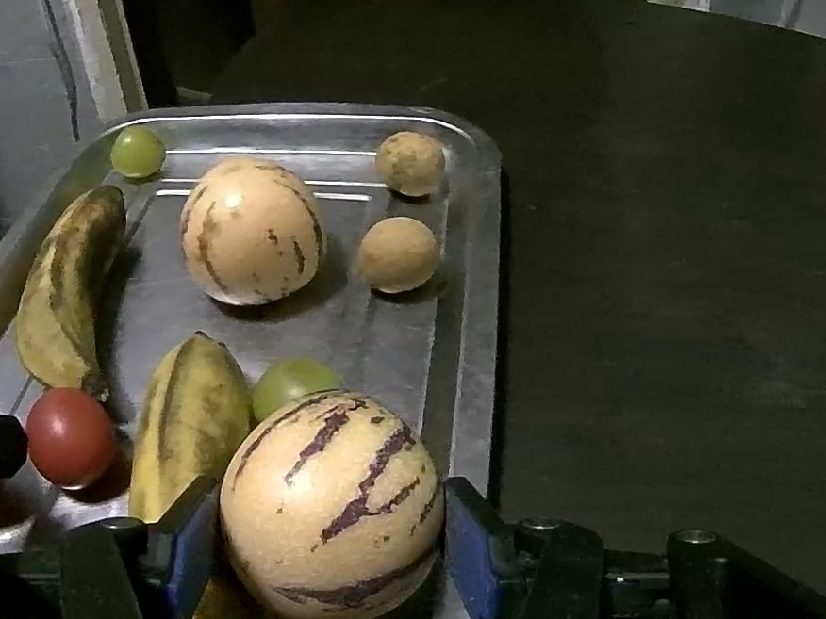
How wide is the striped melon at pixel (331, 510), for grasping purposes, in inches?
1.7 in
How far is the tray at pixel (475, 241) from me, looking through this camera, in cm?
25.9 cm
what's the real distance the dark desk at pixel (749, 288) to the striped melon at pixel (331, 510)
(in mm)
216 mm
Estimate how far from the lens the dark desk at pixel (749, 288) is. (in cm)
25.0 cm
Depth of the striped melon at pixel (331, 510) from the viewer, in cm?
12.4 cm
